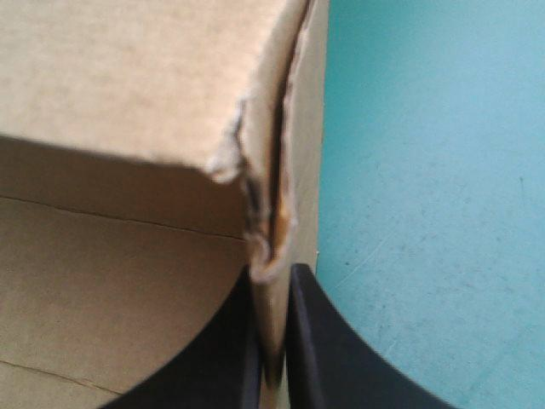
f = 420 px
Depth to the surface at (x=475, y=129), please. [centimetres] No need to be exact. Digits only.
28
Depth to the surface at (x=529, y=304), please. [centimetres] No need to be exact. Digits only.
23
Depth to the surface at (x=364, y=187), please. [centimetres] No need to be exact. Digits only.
27
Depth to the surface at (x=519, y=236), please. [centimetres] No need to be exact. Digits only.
24
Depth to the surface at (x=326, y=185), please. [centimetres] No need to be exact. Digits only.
28
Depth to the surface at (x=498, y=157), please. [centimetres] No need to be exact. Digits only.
27
